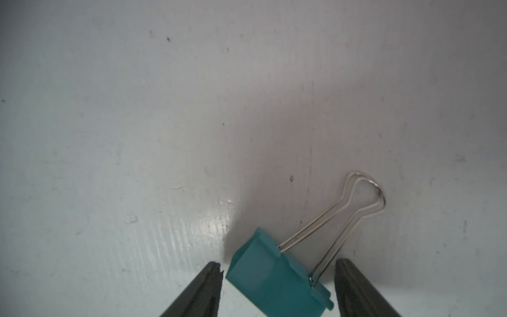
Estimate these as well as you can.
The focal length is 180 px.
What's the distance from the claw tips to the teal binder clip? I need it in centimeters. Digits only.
0.9
